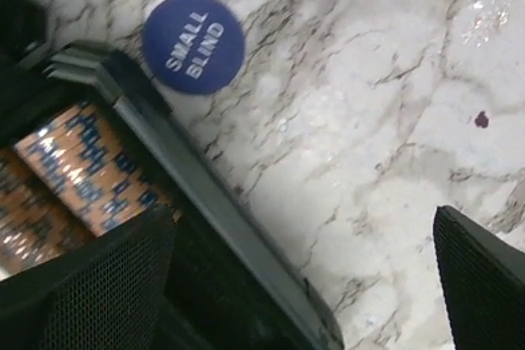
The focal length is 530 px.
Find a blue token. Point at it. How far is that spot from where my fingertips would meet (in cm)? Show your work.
Where the fingertips would meet: at (302, 217), depth ≈ 14.9 cm
Blue token: at (193, 46), depth ≈ 24.7 cm
Forward = object depth − fingertip depth = 24.7 − 14.9 = 9.8 cm
Right of the fingertips ≈ -5.6 cm
Down from the fingertips ≈ -6.8 cm
Straight-line distance = √(forward² + right² + down²) = √(9.8² + (-5.6)² + (-6.8)²) = 13.2 cm
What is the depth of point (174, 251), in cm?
27.0
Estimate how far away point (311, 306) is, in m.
0.280
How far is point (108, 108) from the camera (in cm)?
20.8
